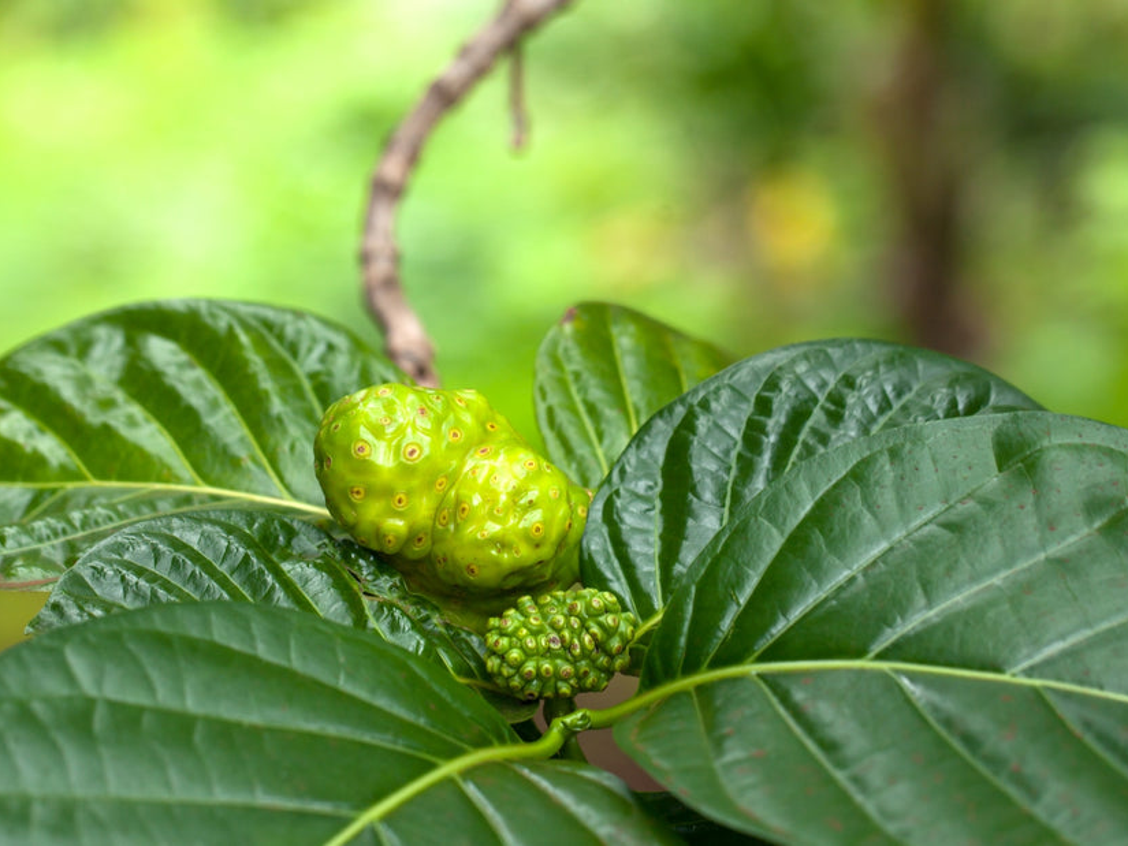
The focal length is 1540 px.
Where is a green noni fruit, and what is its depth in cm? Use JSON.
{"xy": [450, 495], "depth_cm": 36.5}
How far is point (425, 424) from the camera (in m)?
0.362
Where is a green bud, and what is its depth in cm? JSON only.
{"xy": [559, 644], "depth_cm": 34.8}
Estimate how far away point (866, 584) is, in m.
0.331
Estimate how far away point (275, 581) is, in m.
0.354
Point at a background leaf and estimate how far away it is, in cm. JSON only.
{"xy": [104, 440], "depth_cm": 44.2}
